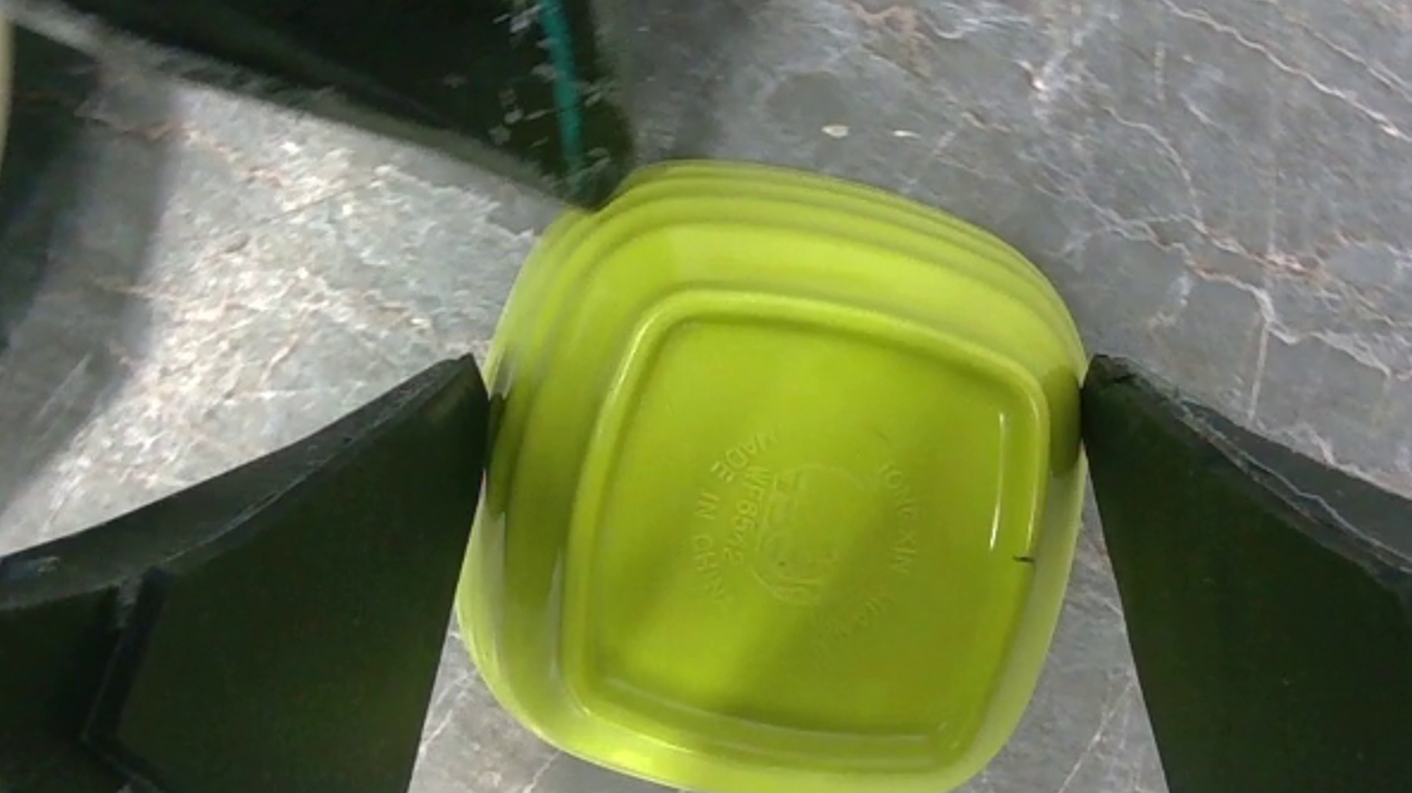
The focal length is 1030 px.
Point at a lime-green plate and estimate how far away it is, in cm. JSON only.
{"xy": [767, 560], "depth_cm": 13.7}
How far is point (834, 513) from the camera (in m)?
0.137
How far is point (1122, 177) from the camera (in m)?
0.187
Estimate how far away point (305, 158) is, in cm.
17.0
